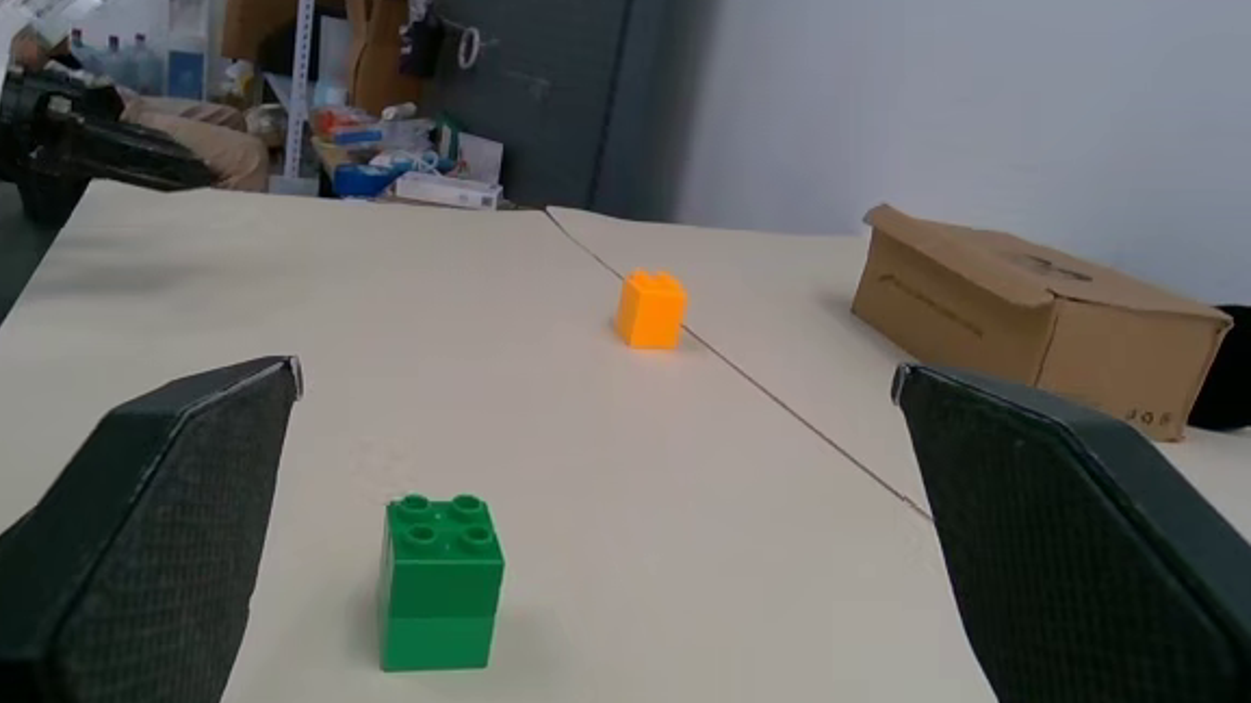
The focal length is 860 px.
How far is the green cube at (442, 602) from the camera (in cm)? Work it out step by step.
Actual size ≈ 4.7 cm
Edge pixels: (442, 502), (442, 669)
Size in pixels = 669 - 502 = 167 px
Depth = focal length · actual size / size in pixels = 860 · 4.7 / 167 = 24.2 cm
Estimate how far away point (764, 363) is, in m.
0.528
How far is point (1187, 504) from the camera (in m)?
0.065
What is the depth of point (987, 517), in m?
0.082
